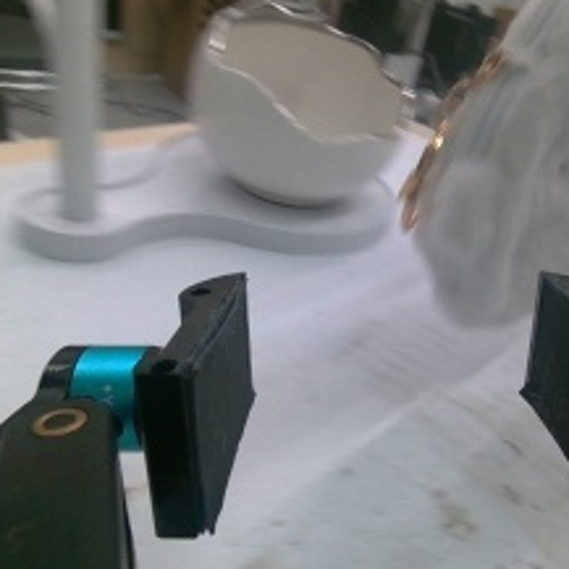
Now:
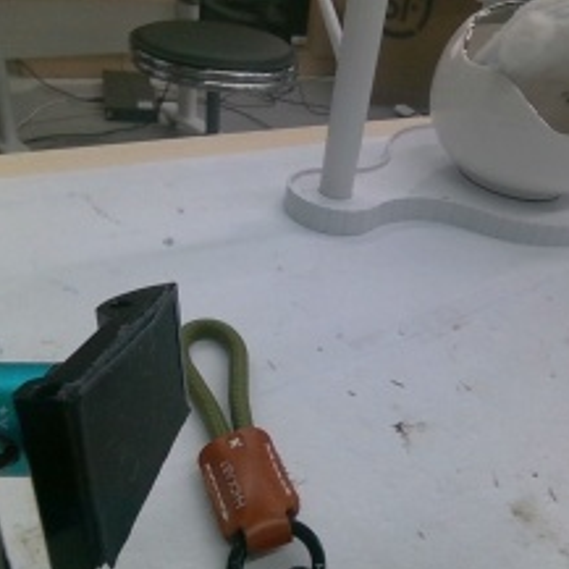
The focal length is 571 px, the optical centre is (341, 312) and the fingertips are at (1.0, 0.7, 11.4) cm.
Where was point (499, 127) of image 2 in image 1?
[258, 132]
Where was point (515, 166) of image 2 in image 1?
[281, 173]
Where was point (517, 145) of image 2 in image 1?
[279, 151]
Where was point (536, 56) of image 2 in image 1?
[284, 57]
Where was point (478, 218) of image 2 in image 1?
[248, 231]
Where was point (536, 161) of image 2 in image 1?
[303, 166]
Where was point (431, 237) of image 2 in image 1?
[196, 255]
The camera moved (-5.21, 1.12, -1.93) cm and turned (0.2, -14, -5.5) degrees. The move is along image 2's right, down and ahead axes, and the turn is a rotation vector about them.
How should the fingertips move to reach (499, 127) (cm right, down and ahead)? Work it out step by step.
Match in image 1: (258, 132)
Lens distortion: small
With the camera's turn undone = (258, 132) rotated by (-0.2, 14, 5.5) degrees = (416, 134)
Disparity in x = 416 - 499 = -83 px
Pixels from centre = 416 - 341 = 75 px
Depth = (focal length * move right - pixels from centre * move ahead) / disparity = (571 * (-5.21) - 75 * (-1.93)) / (-83) = (-2974.91 - (-144.75)) / (-83) = -2830.16 / (-83) = 34.1 cm
Right of the camera = (x - centre x) * depth / focal length = (499 - 341) * 34.1 / 571 = 9.4 cm
Down from the camera = (y - centre y) * depth / focal length = (127 - 312) * 34.1 / 571 = -11.0 cm
From the fingertips = (right, down, depth) - fingertips = (9.4, -11.0, 34.1) - (1.0, 0.7, 11.4) = (8.4, -11.7, 22.7) cm
Would the fingertips close on that exact spot? no
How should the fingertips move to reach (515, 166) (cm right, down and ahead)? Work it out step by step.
Match in image 1: (281, 173)
Lens distortion: small
With the camera's turn undone = (281, 173) rotated by (-0.2, 14, 5.5) degrees = (435, 176)
Disparity in x = 435 - 515 = -80 px
Pixels from centre = 435 - 341 = 94 px
Depth = (focal length * move right - pixels from centre * move ahead) / disparity = (571 * (-5.21) - 94 * (-1.93)) / (-80) = (-2974.91 - (-181.42)) / (-80) = -2793.49 / (-80) = 34.9 cm
Right of the camera = (x - centre x) * depth / focal length = (515 - 341) * 34.9 / 571 = 10.6 cm
Down from the camera = (y - centre y) * depth / focal length = (166 - 312) * 34.9 / 571 = -8.9 cm
From the fingertips = (right, down, depth) - fingertips = (10.6, -8.9, 34.9) - (1.0, 0.7, 11.4) = (9.6, -9.6, 23.5) cm
Would the fingertips close on that exact spot? no
